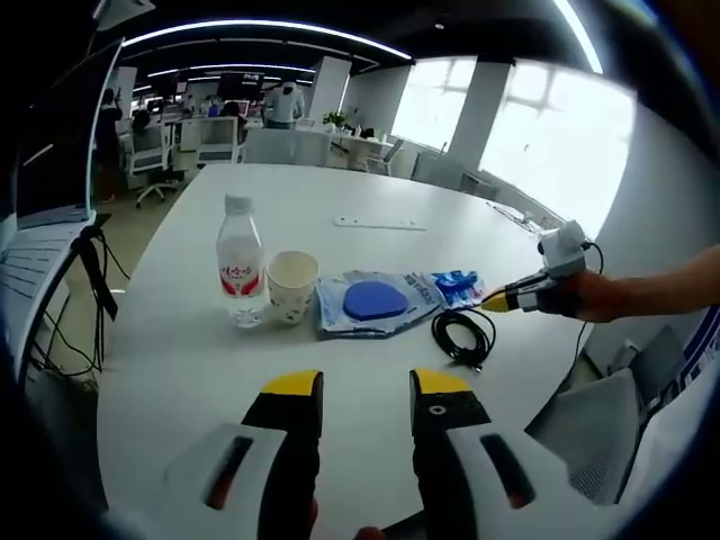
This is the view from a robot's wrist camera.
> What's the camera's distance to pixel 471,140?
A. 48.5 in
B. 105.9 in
B
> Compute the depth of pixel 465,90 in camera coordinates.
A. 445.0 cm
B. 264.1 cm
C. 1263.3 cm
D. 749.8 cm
B
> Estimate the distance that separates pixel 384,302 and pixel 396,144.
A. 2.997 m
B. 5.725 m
A
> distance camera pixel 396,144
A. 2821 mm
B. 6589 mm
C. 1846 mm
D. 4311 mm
A
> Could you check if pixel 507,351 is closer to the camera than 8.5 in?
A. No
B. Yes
A
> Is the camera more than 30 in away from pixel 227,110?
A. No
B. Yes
B
